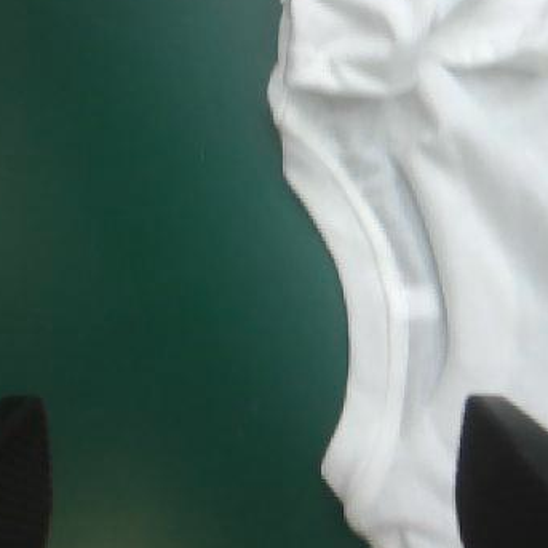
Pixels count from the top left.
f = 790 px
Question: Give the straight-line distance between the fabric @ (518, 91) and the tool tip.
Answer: Measured from the fingertips, the fabric @ (518, 91) is 292 millimeters away.

